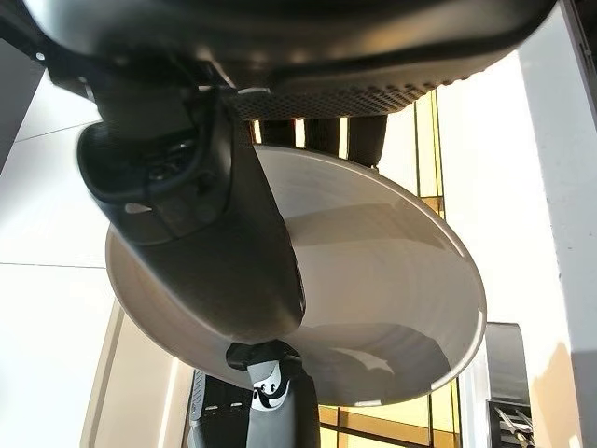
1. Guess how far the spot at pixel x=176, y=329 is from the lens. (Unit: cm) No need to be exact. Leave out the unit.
18
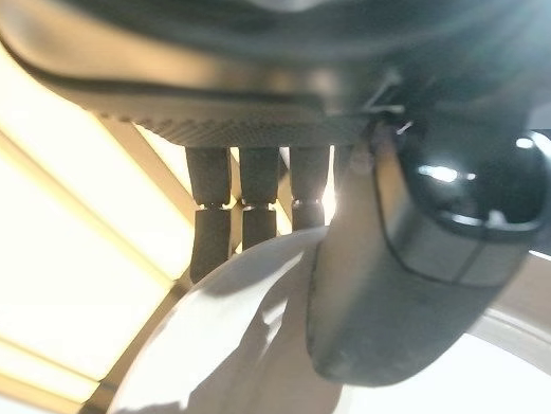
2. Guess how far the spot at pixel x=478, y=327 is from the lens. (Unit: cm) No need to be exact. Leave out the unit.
12
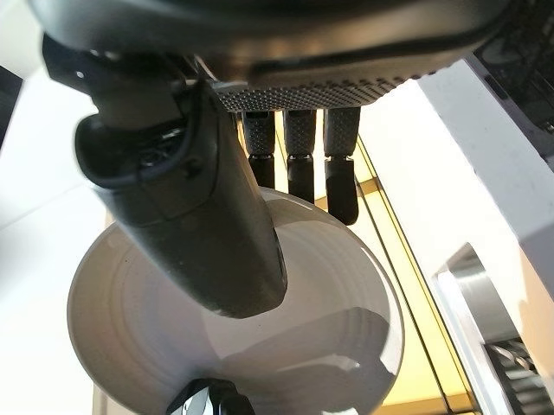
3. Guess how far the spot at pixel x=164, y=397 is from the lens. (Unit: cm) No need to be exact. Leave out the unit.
15
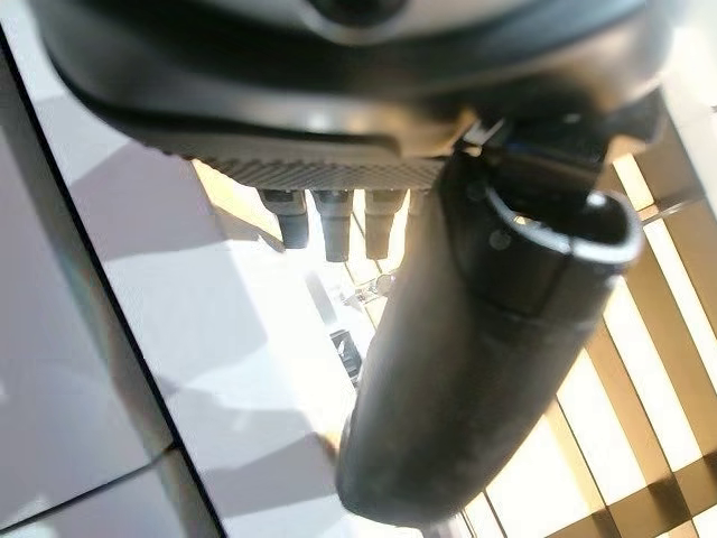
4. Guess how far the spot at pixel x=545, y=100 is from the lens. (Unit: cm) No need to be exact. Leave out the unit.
5
